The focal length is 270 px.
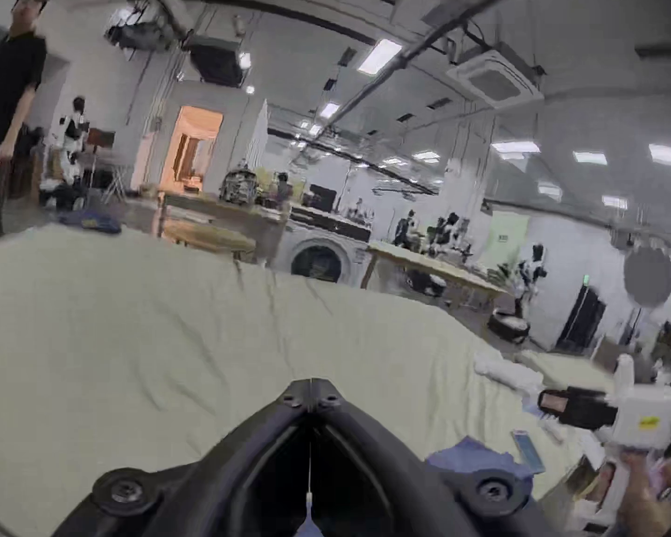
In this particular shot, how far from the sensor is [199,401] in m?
0.359

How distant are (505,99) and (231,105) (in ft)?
18.758

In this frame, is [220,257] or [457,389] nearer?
[457,389]

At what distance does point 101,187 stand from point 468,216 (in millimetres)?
8828

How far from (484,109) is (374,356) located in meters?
6.549

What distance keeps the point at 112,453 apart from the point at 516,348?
4.718m

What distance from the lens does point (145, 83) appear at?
12.706 ft

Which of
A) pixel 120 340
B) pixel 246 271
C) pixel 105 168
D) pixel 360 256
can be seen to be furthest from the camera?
pixel 105 168

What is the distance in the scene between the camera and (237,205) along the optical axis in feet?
5.523

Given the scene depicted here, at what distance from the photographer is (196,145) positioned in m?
5.527

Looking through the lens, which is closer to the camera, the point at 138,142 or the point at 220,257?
the point at 220,257

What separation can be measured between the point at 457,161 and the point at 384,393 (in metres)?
7.549

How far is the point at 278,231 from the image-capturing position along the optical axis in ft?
5.559

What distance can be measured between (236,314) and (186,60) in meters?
7.225

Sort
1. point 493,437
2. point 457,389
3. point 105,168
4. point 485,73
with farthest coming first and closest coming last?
point 105,168 > point 485,73 > point 457,389 > point 493,437

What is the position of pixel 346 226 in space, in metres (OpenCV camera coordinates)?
(0.078, -0.281, 1.762)

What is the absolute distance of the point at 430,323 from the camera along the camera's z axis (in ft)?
3.924

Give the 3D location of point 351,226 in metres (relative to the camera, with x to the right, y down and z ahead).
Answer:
(0.107, -0.283, 1.774)

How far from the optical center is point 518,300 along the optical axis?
12.410 ft

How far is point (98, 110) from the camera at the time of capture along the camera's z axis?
314.9 cm

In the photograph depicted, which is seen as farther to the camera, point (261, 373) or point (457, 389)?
point (457, 389)

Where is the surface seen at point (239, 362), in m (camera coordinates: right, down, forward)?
(-0.193, 0.194, 0.496)

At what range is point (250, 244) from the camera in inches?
78.69
